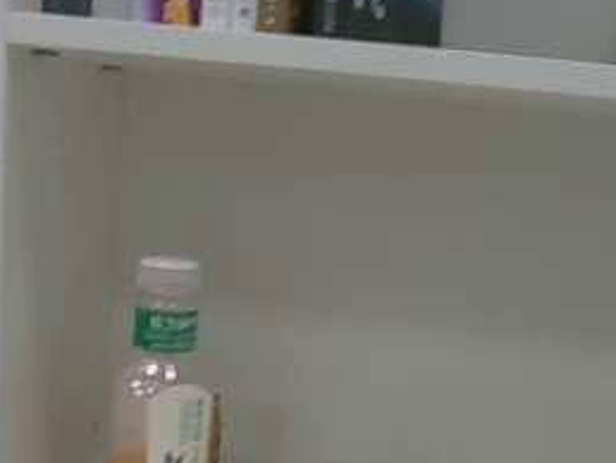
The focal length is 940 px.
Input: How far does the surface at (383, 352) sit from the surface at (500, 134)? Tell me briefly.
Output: 20.4 cm or so.
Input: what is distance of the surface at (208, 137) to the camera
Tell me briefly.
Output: 79.9 cm, roughly.
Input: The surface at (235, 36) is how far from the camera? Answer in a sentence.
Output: I'd say 55.1 cm.
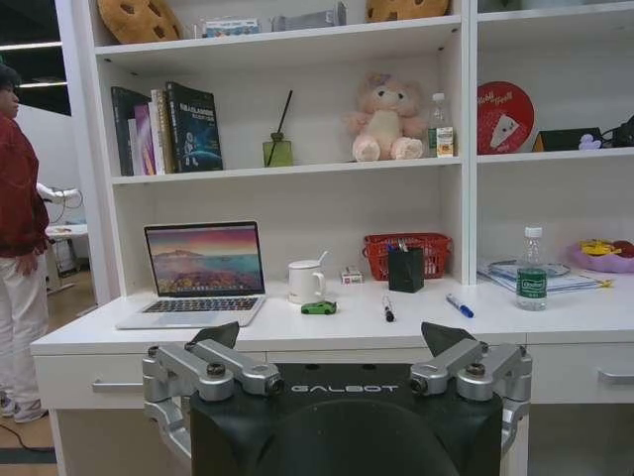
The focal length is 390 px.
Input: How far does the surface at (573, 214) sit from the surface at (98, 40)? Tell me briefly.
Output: 150.5 cm or so.
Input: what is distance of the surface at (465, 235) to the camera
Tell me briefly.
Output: 103.7 cm, roughly.
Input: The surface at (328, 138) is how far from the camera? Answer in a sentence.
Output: I'd say 125.8 cm.
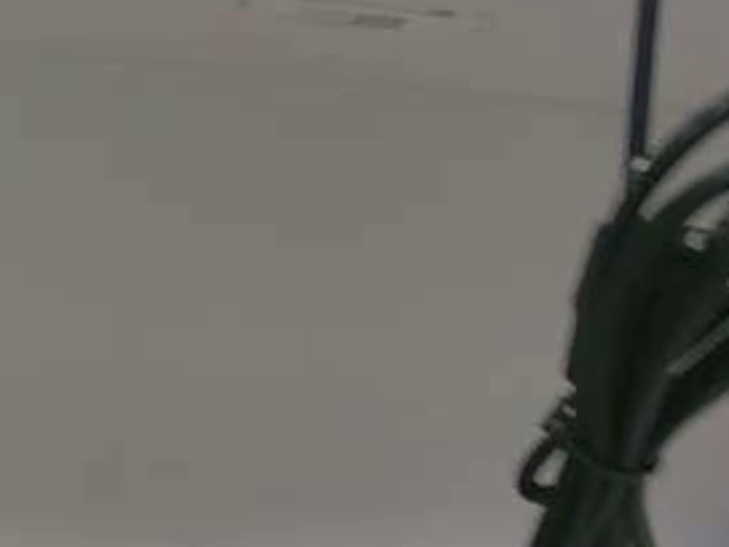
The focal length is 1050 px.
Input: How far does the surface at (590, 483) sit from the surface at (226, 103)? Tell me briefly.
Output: 29.4 cm or so.
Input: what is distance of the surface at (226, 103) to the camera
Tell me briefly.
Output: 44.5 cm, roughly.
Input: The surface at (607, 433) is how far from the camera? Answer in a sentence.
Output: I'd say 18.5 cm.
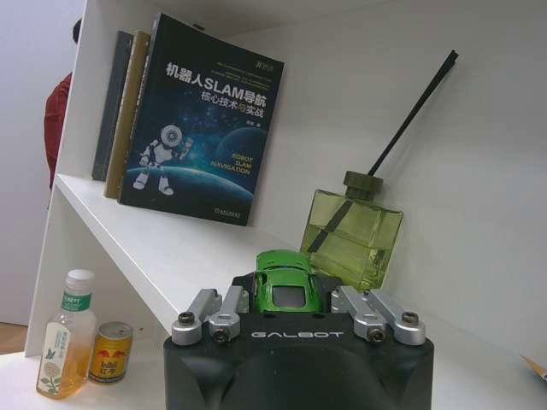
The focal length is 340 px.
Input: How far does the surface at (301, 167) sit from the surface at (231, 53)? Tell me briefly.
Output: 19.7 cm or so.
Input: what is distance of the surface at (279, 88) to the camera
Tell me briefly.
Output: 51.4 cm, roughly.
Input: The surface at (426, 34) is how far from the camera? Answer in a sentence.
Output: I'd say 35.3 cm.
